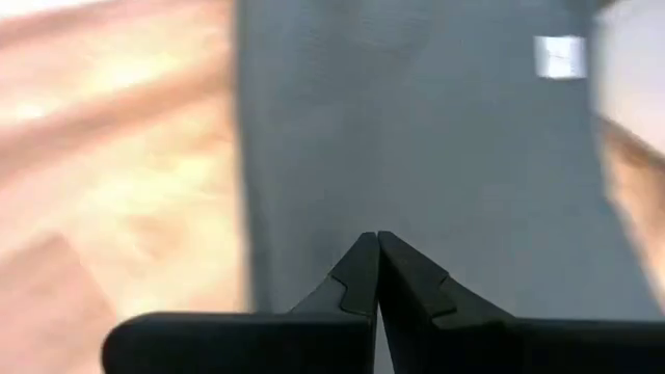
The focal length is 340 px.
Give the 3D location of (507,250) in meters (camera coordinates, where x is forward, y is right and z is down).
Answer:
(0.192, 0.099, 0.034)

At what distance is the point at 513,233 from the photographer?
19.8 cm

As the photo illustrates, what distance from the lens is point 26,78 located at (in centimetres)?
13.1

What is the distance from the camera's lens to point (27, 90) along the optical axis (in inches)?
5.11

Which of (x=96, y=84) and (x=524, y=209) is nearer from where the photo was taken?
(x=96, y=84)

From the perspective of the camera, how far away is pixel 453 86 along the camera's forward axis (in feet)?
0.70

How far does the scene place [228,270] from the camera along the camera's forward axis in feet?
0.43

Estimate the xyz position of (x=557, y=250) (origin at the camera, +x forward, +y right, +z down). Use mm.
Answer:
(207, 138, 37)

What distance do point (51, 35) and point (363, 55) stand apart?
14.8cm

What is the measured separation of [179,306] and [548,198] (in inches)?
8.70

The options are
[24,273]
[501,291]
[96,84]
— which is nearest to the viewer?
[24,273]

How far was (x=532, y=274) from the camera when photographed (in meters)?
0.19

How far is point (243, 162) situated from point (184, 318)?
12.1 cm

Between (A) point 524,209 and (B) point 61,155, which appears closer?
(B) point 61,155

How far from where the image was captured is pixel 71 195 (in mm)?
122

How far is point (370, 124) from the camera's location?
18.4cm

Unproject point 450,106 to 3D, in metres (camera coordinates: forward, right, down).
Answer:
(0.209, 0.072, -0.052)

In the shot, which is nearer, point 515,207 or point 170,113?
point 170,113

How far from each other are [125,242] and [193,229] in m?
0.02

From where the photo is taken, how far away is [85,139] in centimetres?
13.1

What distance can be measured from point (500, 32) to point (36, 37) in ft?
0.89

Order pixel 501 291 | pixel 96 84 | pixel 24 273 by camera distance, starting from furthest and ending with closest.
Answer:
pixel 501 291 > pixel 96 84 > pixel 24 273

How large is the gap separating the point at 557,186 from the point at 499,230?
0.220 ft
